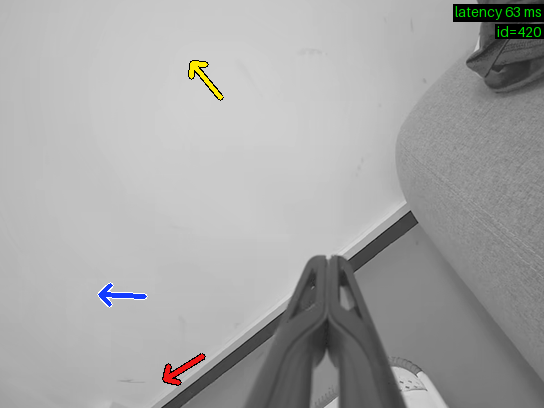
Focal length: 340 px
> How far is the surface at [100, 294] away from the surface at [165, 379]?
332 millimeters
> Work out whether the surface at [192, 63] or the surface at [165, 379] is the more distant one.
the surface at [165, 379]
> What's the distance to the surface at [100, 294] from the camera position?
823 millimeters
